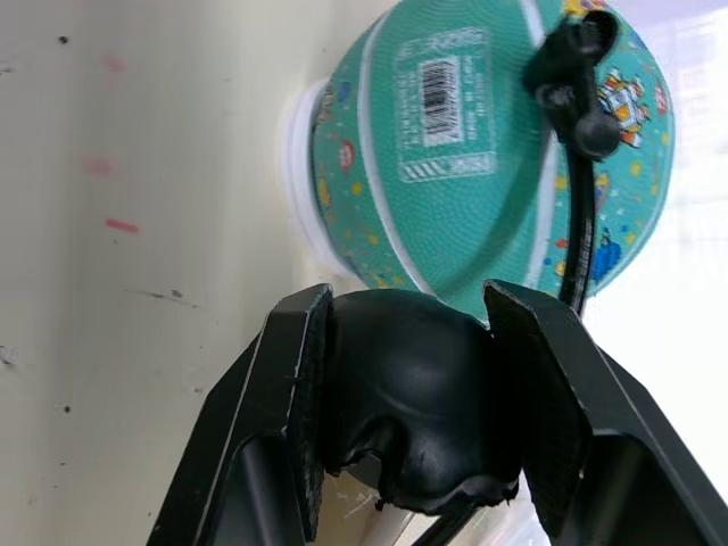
From the camera, how far is the spot at [325, 258]? Answer in inches. Answer in a sentence. I'd say 9.4 inches.
In the actual world, the spot at [595, 152] is how far from the spot at [325, 258]? Answer in inches. Tell me briefly. About 5.6 inches apart.
Which is nearer to the camera, would you say: the spot at [292, 490] or the spot at [640, 93]? Answer in a sentence. The spot at [292, 490] is nearer the lens.
